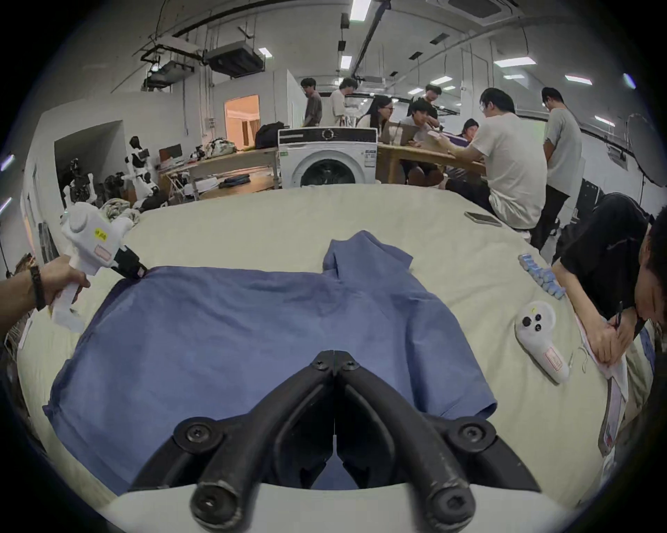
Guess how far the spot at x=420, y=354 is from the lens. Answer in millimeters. 160 mm.
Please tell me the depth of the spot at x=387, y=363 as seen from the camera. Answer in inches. 6.6 in.
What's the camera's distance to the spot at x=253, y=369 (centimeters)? 15.9 cm.
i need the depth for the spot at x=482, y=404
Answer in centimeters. 10.7 cm.
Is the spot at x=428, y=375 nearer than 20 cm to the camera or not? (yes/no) Yes.
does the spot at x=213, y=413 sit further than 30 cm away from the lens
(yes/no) No.
